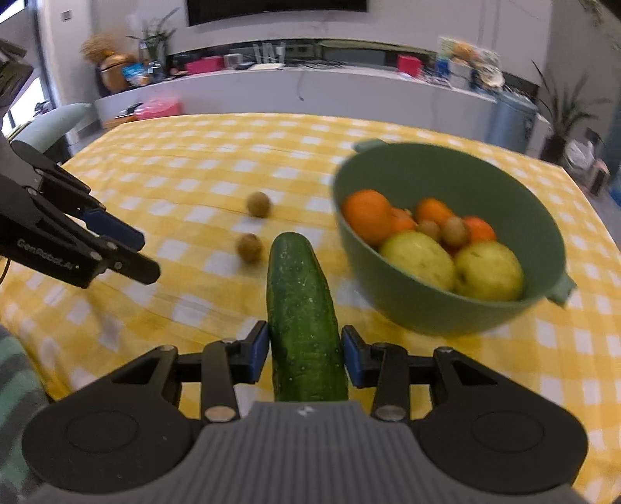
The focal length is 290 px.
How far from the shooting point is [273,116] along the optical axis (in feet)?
1.738

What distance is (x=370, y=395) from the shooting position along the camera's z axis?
16.4cm

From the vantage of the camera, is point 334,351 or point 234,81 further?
point 234,81

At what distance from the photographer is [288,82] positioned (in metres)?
1.477

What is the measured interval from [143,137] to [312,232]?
485 millimetres

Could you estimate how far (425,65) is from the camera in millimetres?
1425

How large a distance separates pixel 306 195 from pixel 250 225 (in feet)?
0.255

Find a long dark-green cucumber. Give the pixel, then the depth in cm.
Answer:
(301, 306), 13.7 cm

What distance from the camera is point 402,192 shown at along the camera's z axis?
0.279 m

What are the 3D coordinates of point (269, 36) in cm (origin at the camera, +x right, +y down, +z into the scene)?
(-23.8, -147.1, 146.9)

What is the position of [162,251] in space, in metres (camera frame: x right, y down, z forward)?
(-0.147, -0.010, 0.273)

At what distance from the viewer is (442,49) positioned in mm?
1263

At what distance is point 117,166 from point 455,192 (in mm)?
529

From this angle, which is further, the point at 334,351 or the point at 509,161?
the point at 509,161

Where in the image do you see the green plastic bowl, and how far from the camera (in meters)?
(446, 310), 0.147 meters

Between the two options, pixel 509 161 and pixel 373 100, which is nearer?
pixel 509 161

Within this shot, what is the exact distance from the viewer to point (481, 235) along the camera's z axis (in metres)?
0.225

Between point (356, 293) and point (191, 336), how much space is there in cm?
13.6

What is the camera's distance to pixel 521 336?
19.6cm
